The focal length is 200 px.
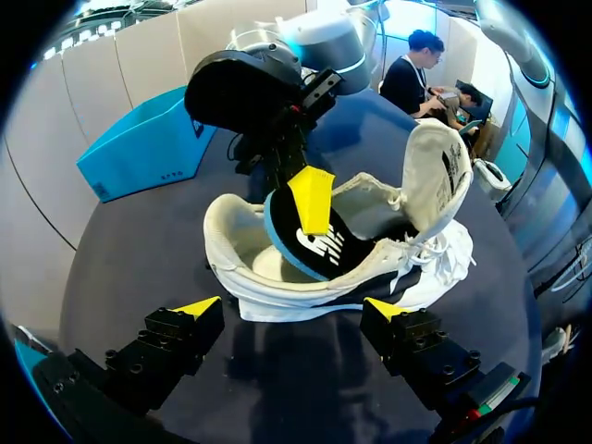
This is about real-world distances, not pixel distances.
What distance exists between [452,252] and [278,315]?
0.587 feet

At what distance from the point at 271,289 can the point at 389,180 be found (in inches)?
11.20

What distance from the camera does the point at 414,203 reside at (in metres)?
0.131

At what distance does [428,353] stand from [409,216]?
12.0 centimetres

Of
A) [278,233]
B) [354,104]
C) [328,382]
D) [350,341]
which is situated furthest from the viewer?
[354,104]

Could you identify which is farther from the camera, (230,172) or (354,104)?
(354,104)

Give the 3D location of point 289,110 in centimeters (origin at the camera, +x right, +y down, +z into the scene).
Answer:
(-0.4, -8.6, 12.7)

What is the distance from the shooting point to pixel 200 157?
356 millimetres

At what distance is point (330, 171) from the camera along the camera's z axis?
12.59 inches

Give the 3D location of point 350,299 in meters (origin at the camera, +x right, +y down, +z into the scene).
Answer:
(0.042, 0.054, 0.135)

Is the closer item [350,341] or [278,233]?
[278,233]

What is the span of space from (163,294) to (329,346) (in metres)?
0.203

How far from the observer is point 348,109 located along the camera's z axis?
0.521 meters

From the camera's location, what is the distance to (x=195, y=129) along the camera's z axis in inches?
12.85

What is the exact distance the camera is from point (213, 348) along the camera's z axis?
0.161 m

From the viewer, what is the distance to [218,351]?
0.159 metres

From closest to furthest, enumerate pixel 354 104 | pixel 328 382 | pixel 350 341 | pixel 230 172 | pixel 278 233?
pixel 278 233, pixel 328 382, pixel 350 341, pixel 230 172, pixel 354 104

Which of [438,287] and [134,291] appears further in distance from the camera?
[134,291]

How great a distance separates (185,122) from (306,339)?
380 mm

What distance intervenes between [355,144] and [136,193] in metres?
0.488

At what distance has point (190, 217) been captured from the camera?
268 mm

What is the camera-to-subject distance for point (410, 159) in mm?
119

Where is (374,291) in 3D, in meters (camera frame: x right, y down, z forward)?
(0.061, 0.050, 0.134)
